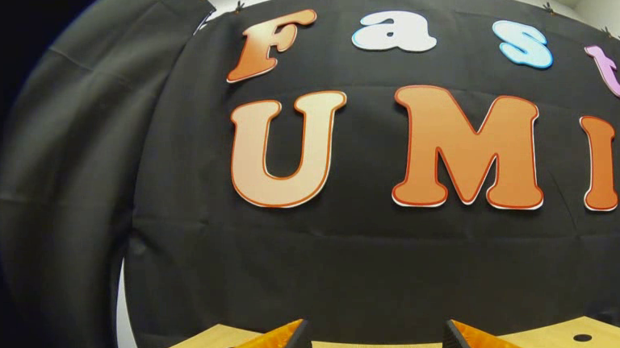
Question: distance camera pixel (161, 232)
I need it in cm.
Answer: 70.3 centimetres

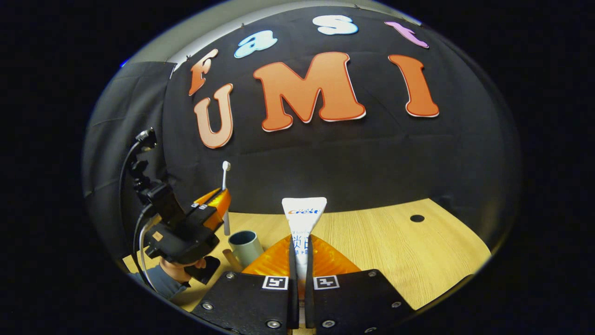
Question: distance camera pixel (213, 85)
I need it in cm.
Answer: 52.6 centimetres

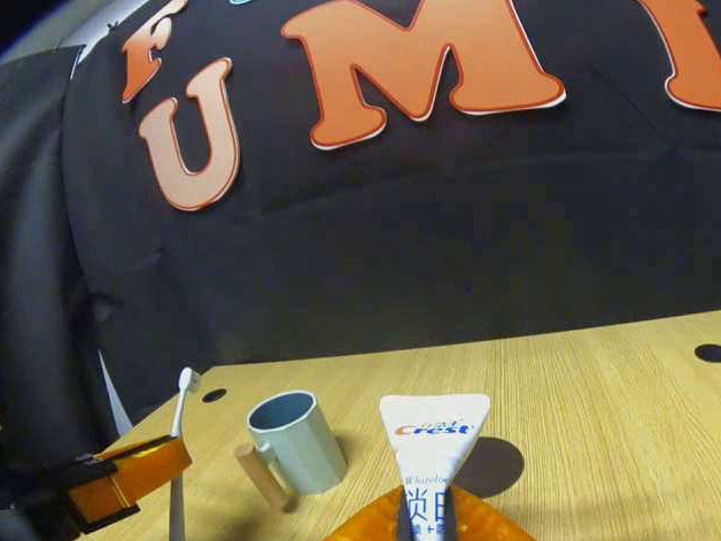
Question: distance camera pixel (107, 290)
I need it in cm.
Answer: 71.7 centimetres

